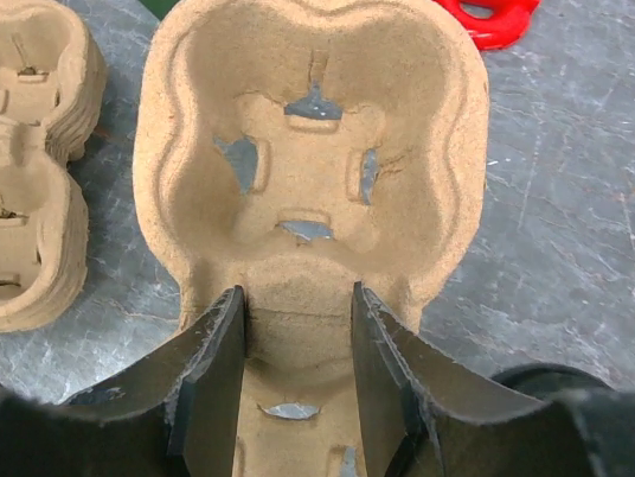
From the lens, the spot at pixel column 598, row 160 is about 0.410m away.
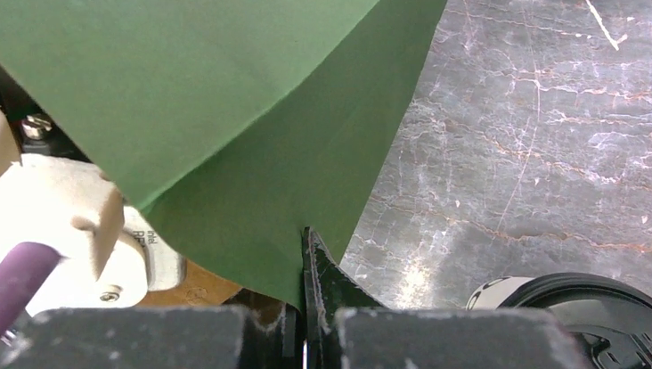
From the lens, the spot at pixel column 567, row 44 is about 0.295m away.
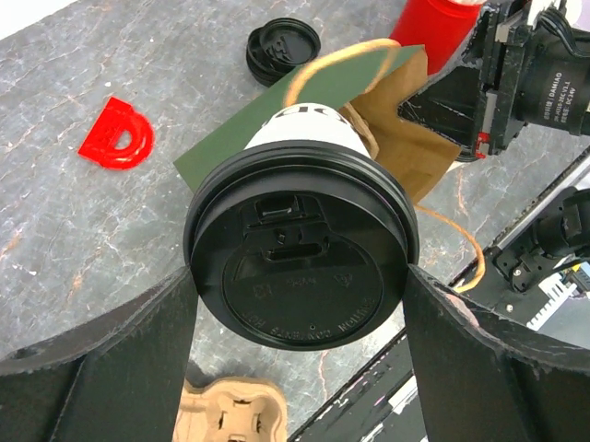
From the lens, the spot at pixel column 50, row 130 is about 0.573m away.
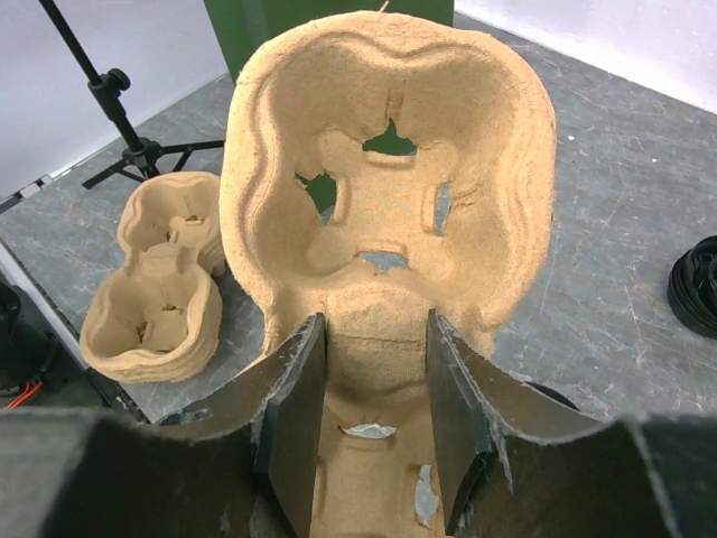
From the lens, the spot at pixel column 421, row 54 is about 0.165m away.
